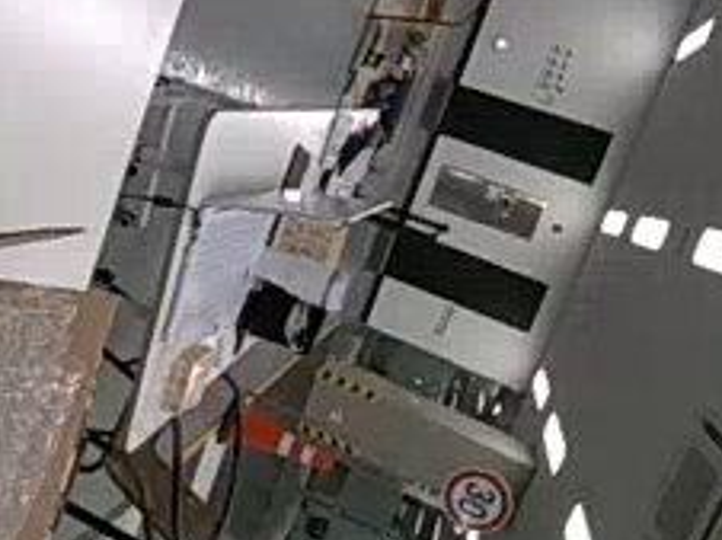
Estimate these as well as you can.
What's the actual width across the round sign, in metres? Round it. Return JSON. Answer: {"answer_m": 0.4}
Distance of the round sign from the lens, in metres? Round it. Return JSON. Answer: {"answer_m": 4.7}
